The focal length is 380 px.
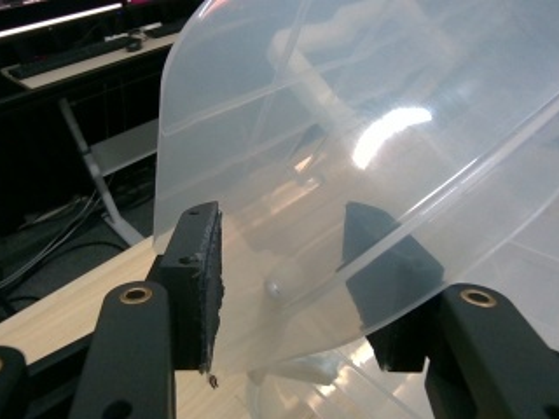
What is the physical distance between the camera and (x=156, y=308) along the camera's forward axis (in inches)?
2.60

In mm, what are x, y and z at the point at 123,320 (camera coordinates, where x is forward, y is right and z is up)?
(63, -27, -19)

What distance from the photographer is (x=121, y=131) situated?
173.6 centimetres

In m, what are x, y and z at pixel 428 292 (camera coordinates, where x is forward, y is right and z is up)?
(0.077, 0.029, -0.016)

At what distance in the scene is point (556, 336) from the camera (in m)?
0.330

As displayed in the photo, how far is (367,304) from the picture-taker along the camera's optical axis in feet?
0.266

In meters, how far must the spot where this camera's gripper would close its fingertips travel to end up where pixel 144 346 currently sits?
0.062

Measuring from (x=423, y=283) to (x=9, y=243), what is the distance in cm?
212.8

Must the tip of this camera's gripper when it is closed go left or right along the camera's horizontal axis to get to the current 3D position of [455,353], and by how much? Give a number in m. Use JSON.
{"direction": "right", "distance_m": 0.029}

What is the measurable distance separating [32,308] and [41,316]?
25mm

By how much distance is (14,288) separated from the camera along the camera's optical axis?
145.8 centimetres

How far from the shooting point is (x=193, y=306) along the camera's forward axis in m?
0.074

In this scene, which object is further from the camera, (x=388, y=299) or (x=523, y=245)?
(x=523, y=245)

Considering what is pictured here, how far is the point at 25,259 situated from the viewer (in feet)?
5.290

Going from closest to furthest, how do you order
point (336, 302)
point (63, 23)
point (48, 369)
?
point (48, 369), point (336, 302), point (63, 23)

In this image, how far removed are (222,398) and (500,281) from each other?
280mm

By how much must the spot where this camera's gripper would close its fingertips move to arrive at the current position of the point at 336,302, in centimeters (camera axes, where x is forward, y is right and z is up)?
(-2.9, 1.2, -1.3)

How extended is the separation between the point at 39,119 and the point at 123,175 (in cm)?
49.7

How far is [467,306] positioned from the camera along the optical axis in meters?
0.072

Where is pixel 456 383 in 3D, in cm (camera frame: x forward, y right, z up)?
(7.2, 3.3, -3.2)

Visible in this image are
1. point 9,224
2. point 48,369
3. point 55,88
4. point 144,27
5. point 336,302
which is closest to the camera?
point 48,369

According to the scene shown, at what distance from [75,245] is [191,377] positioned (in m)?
1.570

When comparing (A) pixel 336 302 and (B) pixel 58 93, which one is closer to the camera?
(A) pixel 336 302

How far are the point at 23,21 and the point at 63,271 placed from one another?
0.952 meters

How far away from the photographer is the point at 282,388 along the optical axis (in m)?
0.310

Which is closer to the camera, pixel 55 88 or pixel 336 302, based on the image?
pixel 336 302

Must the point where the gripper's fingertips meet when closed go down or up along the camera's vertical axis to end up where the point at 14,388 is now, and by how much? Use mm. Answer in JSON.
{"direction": "down", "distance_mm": 18}
